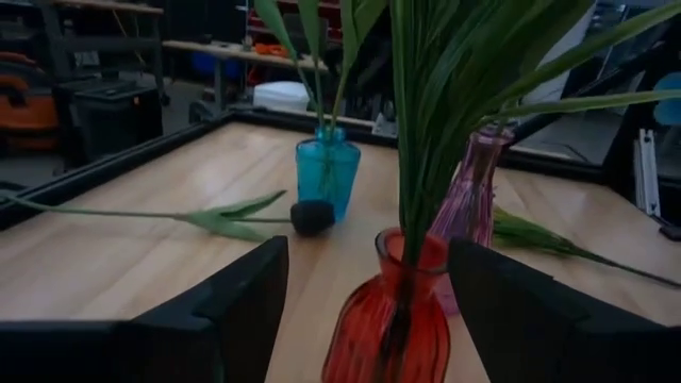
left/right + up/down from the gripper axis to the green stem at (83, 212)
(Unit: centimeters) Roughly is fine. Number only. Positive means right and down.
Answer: (-27, 8)
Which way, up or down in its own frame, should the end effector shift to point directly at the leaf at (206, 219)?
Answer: down
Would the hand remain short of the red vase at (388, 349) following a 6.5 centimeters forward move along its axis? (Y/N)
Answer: N
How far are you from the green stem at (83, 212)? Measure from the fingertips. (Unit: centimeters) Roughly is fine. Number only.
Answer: 36
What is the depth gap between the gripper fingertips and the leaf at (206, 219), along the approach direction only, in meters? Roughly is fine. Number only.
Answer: 0.22
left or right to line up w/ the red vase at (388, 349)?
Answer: right
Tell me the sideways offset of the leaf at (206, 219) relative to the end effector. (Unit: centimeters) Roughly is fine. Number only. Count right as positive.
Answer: -15
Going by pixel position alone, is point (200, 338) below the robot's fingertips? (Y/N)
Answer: Y
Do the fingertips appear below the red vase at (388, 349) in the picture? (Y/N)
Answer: N
